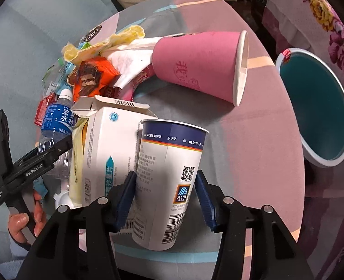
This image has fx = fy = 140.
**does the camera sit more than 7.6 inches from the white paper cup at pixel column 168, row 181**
No.

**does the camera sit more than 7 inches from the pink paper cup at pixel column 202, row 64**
No.

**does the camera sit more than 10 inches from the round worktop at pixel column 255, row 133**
No.

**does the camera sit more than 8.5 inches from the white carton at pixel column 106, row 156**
No.

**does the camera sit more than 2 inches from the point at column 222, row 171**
Yes.

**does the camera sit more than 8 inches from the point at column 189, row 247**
No.

